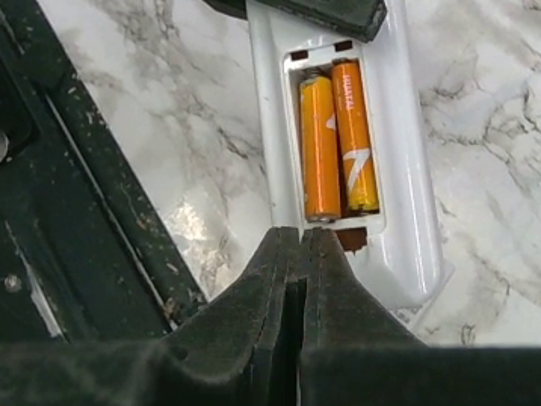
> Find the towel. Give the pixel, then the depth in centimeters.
No towel in view.
> Check: the white remote control at (398, 101) nearer than 7cm to camera?
No.
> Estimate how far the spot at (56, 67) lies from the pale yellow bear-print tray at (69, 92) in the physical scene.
Pale yellow bear-print tray not visible.
